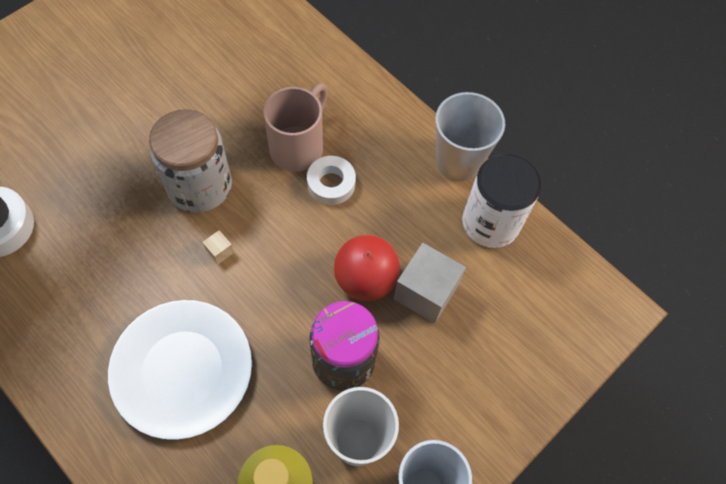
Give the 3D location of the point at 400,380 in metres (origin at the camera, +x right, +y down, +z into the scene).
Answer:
(0.043, 0.160, 0.838)

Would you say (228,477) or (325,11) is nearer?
(228,477)

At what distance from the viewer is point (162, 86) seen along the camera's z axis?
0.998 meters

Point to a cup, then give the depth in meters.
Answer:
(361, 426), 0.810 meters

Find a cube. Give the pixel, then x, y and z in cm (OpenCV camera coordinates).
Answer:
(218,247), at (-17.4, 0.7, 87.3)

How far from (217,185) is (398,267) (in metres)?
0.241

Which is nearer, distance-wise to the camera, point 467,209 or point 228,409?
point 228,409

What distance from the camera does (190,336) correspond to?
0.847 m

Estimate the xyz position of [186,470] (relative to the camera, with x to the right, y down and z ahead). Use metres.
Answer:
(-0.191, 0.247, 0.788)

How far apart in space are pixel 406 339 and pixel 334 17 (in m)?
1.211

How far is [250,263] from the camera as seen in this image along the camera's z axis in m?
0.893

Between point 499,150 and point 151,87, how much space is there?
3.048 feet

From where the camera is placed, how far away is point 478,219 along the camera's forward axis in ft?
2.838

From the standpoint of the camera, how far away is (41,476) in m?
1.361

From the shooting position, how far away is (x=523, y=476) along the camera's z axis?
4.566 ft

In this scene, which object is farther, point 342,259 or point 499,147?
point 499,147

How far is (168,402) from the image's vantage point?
81.4 cm

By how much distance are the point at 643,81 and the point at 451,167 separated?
1.099m

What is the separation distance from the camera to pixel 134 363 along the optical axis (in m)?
0.827
